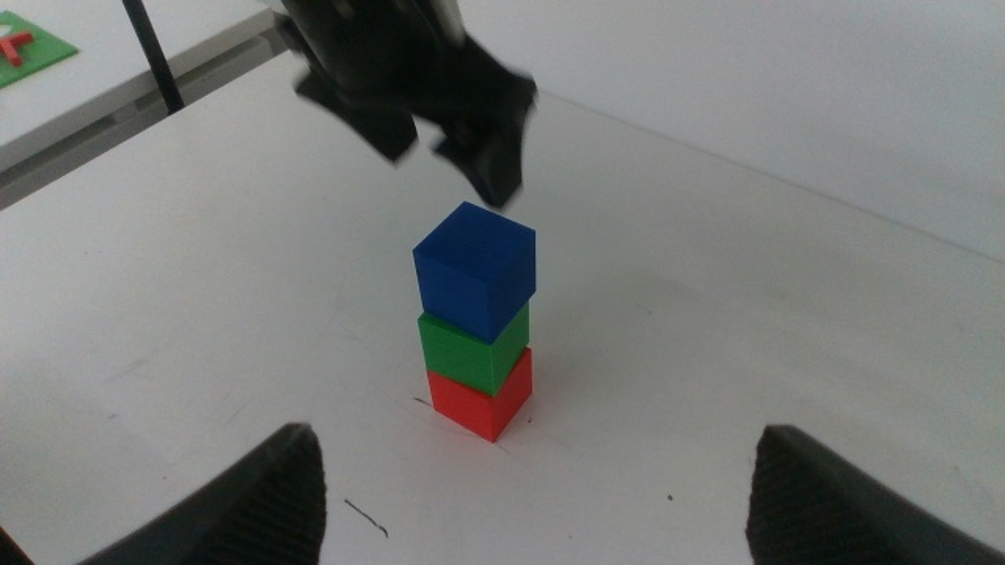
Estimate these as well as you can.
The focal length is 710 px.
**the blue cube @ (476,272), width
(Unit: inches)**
2.8 in

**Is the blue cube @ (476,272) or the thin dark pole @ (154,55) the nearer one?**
the blue cube

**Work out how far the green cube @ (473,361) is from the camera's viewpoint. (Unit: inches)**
16.7 in

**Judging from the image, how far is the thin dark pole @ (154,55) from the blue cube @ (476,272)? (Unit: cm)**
56.5 cm

